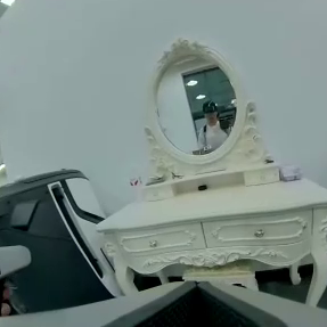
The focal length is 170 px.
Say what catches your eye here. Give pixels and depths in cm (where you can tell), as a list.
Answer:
- oval mirror (203, 112)
- white worktop (220, 207): 58.2 cm

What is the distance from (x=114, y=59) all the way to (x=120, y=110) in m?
0.336

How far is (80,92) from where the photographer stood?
1135 millimetres

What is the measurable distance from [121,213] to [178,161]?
0.417 meters

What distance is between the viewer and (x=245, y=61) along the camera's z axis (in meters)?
0.821

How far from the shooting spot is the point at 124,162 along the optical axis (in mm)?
1070

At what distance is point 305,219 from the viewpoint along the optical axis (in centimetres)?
42.7

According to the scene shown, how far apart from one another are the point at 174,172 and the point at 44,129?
1.086 m

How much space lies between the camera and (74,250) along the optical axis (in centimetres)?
74.6

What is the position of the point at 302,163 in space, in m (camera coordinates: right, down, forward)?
(0.735, -0.032, 0.749)

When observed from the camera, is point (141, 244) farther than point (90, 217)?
No

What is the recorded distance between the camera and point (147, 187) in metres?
0.935

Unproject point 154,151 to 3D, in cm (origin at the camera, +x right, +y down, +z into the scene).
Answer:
(-5.3, -7.3, 102.2)

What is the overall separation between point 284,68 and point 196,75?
0.479 m

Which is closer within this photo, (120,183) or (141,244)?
(141,244)

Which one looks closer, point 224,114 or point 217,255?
point 217,255

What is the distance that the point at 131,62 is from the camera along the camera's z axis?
1006 mm

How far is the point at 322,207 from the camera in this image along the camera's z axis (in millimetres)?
410
